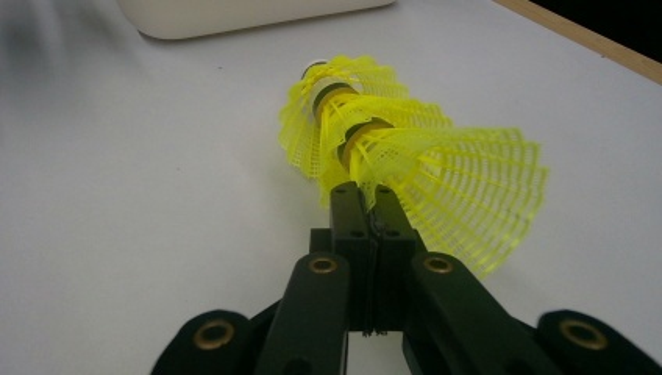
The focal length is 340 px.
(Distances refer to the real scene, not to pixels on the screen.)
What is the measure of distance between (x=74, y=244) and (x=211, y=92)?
0.116 metres

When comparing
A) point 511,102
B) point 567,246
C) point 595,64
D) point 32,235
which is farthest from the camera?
point 595,64

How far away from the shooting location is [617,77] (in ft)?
0.899

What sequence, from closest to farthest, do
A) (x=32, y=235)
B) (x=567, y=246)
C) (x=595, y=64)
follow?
1. (x=32, y=235)
2. (x=567, y=246)
3. (x=595, y=64)

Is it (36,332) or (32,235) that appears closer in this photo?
(36,332)

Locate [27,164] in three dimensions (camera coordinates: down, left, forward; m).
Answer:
(-0.011, 0.151, 0.168)

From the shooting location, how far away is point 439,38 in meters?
0.288

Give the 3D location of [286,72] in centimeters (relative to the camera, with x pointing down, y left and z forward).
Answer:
(-8.0, 3.1, 23.7)

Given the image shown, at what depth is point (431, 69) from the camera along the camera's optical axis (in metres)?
0.256

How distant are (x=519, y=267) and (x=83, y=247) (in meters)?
0.192

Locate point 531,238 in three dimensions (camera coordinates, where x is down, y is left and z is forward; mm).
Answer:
(25, -99, 166)

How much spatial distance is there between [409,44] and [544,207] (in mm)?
168

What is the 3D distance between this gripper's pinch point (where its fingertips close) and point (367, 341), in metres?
0.055

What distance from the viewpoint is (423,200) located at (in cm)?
16.3

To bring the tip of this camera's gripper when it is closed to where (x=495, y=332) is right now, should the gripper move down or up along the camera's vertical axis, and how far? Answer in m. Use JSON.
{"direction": "down", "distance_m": 0.016}

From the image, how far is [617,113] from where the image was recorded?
0.241 metres

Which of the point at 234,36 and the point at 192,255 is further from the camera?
the point at 234,36

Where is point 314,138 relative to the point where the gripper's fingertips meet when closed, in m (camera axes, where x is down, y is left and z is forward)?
(-0.032, 0.017, 0.065)

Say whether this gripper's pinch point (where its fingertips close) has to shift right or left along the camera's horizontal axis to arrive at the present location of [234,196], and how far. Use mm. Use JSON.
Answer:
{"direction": "left", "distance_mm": 56}

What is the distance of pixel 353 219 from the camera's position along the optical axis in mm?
86

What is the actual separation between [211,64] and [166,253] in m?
0.146

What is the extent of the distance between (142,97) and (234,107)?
5.7 centimetres

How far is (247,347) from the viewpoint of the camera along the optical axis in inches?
2.18

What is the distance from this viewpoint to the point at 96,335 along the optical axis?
0.402 feet

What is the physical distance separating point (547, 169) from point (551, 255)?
4.9 centimetres

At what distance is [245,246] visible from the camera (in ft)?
0.494
